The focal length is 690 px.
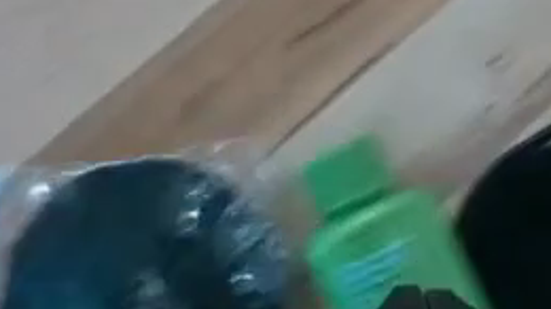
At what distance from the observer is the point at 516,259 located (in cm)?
19.3

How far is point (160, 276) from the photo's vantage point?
0.618ft

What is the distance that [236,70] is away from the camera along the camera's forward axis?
20.4cm

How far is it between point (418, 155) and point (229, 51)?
6.3 centimetres

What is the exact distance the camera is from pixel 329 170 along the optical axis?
0.18 m

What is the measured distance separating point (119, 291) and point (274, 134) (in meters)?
0.06

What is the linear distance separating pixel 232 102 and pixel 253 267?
0.158ft

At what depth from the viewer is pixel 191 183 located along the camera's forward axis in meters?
0.19

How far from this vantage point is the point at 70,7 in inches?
8.11

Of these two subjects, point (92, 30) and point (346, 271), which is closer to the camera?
point (346, 271)

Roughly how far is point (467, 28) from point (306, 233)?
0.259 feet

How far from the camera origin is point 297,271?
0.20 metres

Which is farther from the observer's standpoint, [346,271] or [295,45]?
[295,45]

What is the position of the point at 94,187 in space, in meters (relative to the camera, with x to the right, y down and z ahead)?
(-0.048, 0.009, 0.193)

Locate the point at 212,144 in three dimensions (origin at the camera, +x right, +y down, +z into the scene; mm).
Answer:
(-17, -2, 201)

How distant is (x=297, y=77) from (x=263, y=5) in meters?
0.02

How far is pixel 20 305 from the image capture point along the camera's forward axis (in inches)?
7.38

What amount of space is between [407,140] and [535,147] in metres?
0.04

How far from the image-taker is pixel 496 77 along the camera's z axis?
8.04 inches

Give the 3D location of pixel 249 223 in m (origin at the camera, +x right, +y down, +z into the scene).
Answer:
(-0.007, 0.019, 0.193)
